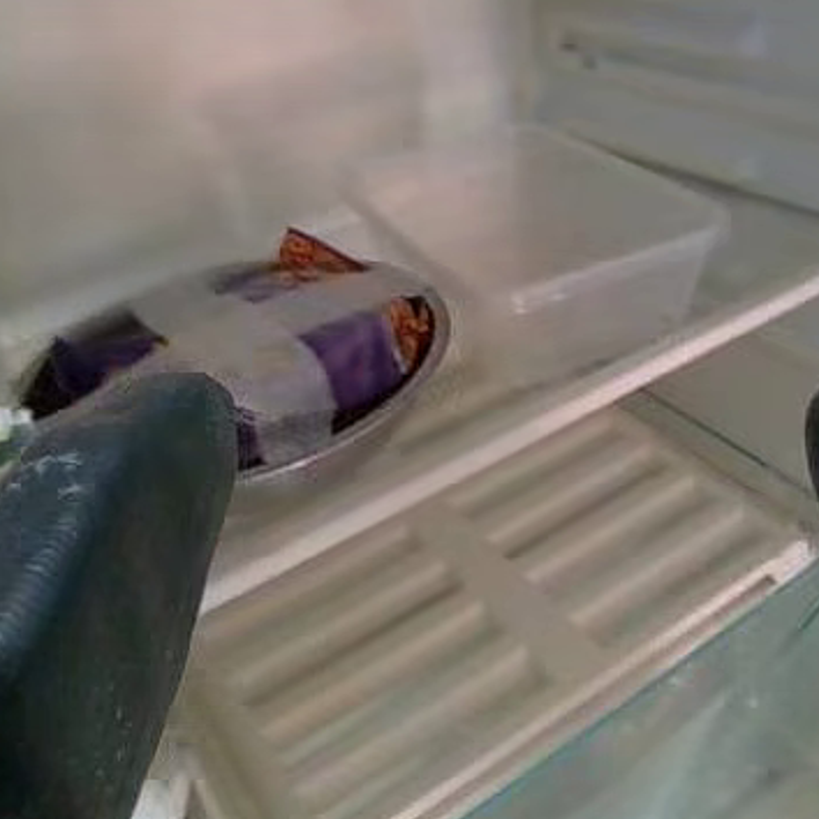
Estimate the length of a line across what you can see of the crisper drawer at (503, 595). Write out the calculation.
True size ≈ 31.2 cm
Edges: (204, 808), (700, 456)
Apparent size = √((700 − 204)² + (808 − 456)²) = 608 px
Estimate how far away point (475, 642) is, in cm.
44.6
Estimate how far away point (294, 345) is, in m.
0.323
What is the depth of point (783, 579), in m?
0.477
